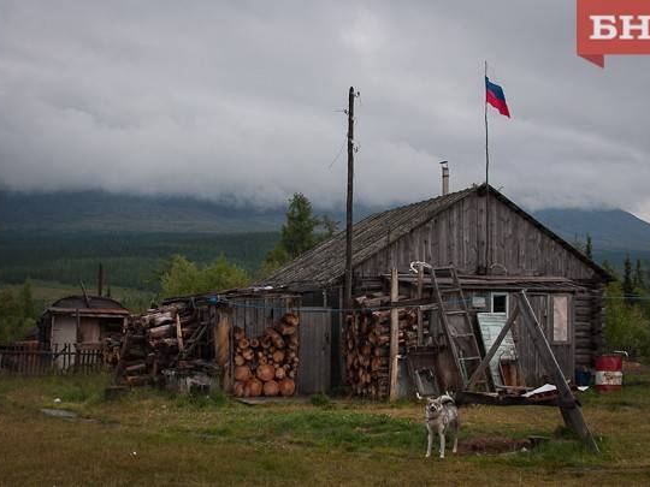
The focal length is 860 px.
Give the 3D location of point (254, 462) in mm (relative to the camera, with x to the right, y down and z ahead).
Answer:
(-1050, 3267, 12823)

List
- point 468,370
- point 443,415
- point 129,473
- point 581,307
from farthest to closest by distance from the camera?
point 581,307
point 468,370
point 443,415
point 129,473

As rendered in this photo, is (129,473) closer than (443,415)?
Yes

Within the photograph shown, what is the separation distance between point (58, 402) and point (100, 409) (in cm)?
219

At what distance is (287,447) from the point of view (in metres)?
14.7

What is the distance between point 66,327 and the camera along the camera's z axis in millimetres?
41092

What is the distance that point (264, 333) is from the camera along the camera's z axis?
24.8m

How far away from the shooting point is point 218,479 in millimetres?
11601

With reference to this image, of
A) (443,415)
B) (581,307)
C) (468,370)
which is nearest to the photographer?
(443,415)

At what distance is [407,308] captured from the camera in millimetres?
24431

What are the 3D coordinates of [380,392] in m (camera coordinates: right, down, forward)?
(1.54, 4.11, 23.66)

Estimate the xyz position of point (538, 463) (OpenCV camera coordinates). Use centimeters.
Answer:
(326, 336, 1308)

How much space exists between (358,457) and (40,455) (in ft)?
16.1

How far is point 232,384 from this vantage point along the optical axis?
951 inches

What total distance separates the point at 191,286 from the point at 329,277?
2875 centimetres

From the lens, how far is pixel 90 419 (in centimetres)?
1935

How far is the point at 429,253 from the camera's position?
89.7ft

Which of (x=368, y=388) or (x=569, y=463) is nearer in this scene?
(x=569, y=463)

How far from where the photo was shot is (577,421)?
47.0 feet

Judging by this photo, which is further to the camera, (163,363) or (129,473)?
(163,363)

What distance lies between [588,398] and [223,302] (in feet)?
35.1

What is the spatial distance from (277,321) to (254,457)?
12.0 meters

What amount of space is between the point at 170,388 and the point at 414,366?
6.92 metres
